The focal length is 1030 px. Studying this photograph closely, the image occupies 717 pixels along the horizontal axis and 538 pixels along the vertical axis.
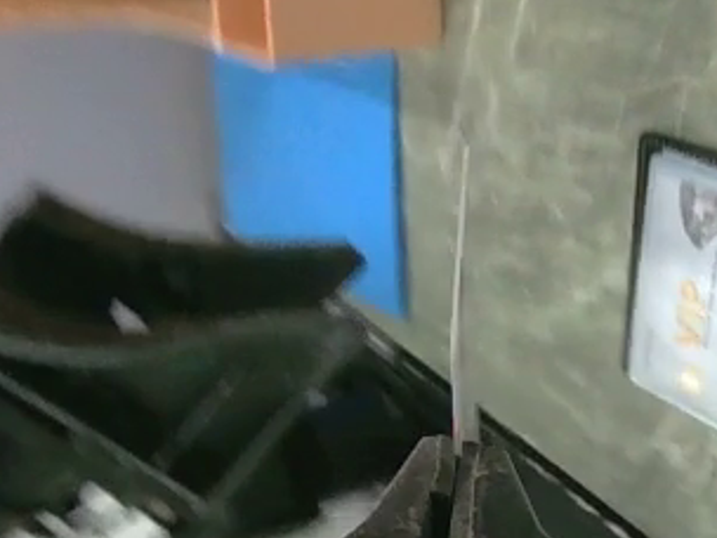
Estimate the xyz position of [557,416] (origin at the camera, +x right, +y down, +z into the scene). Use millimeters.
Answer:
(96, 71, 481)

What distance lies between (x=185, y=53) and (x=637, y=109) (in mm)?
470

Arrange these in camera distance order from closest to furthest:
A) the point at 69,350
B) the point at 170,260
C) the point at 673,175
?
the point at 69,350
the point at 673,175
the point at 170,260

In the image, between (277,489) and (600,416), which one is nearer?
(600,416)

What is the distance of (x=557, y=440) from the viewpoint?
48.5cm

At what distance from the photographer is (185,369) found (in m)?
0.337

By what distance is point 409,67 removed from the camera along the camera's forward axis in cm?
53.7

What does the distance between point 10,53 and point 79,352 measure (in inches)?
18.41

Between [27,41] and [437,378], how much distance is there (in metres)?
0.374

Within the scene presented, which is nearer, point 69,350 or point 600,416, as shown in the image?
point 69,350

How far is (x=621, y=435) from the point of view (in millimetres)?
437

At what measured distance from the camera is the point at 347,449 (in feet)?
1.898

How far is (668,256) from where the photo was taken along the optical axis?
36.8 cm

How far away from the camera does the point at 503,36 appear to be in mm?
456

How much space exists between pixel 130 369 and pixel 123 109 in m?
0.479

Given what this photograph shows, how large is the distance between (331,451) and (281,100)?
8.86 inches

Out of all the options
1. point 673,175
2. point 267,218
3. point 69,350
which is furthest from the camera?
point 267,218

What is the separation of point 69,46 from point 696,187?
1.715ft

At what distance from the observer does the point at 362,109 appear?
1.912 feet

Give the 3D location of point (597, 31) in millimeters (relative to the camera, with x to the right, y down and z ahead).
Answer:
(95, -93, 400)

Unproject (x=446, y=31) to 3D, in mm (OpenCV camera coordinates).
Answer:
(44, -113, 499)

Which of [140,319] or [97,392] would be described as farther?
[140,319]

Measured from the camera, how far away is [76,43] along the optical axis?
0.751m
